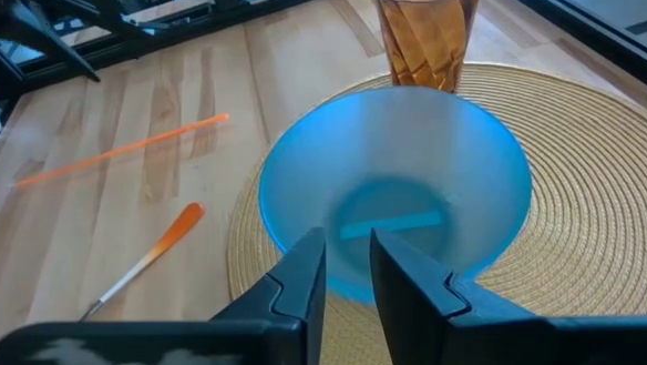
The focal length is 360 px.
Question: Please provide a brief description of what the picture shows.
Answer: A dark two-fingered gripper is positioned before a translucent blue bowl on a woven mat, with an amber tumbler, a slender orange stick and an orange-tipped utensil also on the wooden table.

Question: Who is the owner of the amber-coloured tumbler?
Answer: The owner of the tumbler cannot be determined from the photo.

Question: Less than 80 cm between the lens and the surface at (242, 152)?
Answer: yes

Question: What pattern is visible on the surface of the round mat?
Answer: The mat displays a pattern of concentric ridged rings.

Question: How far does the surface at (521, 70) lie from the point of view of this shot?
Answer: 36.8 cm

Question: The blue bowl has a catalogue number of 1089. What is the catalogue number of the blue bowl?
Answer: The catalogue number of the blue bowl is 1089.

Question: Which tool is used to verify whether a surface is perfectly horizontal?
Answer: A spirit level.

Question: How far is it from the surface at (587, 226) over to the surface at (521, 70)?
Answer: 18.6 cm

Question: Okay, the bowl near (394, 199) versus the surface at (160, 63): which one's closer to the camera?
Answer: the bowl near (394, 199)

